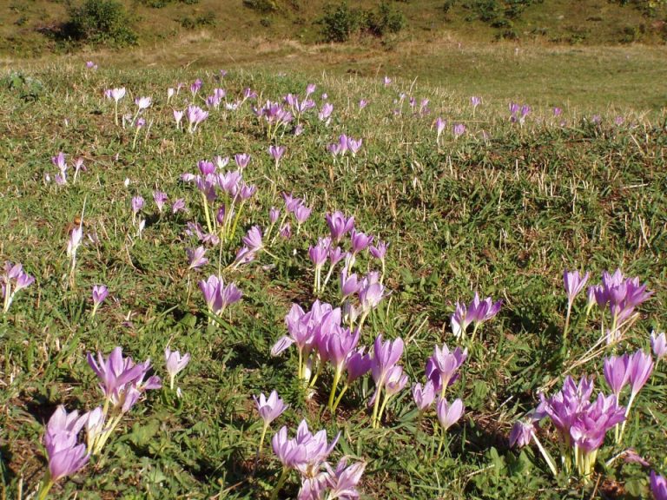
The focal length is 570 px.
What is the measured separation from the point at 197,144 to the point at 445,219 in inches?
92.6

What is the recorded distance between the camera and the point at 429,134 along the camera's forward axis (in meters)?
5.57

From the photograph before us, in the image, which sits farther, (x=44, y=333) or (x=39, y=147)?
(x=39, y=147)

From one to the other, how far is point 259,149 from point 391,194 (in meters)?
1.56

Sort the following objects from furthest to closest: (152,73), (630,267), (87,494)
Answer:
(152,73) → (630,267) → (87,494)

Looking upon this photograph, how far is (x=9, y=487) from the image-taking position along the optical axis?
138cm

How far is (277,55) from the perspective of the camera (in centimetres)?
2075

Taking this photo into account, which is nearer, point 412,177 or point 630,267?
point 630,267

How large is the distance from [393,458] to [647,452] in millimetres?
760

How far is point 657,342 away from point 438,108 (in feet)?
21.2

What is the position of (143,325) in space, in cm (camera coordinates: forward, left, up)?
(227, 75, -30)

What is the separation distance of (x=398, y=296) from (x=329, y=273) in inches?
14.5

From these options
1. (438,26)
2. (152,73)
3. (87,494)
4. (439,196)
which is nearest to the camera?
(87,494)

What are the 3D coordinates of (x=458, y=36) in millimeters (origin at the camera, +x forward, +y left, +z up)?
(29328, -6399, 10991)

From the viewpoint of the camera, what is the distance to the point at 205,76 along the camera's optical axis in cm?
836

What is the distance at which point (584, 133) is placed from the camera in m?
4.20

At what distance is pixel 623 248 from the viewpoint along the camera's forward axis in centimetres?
305

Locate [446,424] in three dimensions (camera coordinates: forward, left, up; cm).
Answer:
(167, -33, -51)

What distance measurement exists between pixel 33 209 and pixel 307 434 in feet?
8.71

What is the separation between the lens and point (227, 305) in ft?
7.66

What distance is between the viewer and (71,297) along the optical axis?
93.4 inches

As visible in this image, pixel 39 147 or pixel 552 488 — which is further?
pixel 39 147

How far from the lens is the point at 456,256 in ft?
10.0
